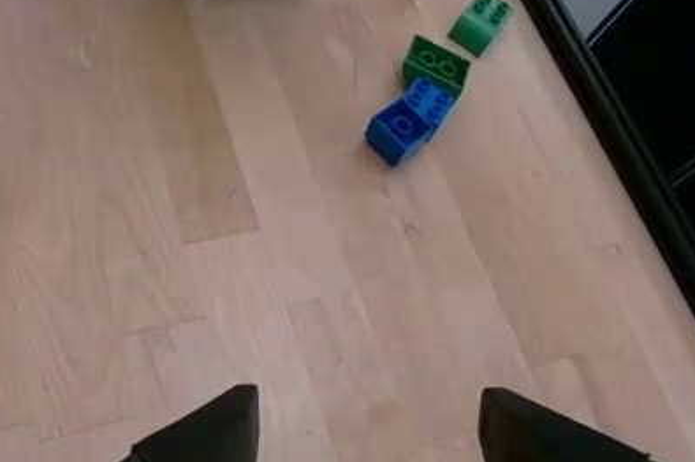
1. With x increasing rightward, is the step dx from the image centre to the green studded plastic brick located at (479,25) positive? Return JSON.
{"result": "yes"}
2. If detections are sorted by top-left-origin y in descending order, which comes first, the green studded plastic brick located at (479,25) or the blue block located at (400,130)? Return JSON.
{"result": "the blue block"}
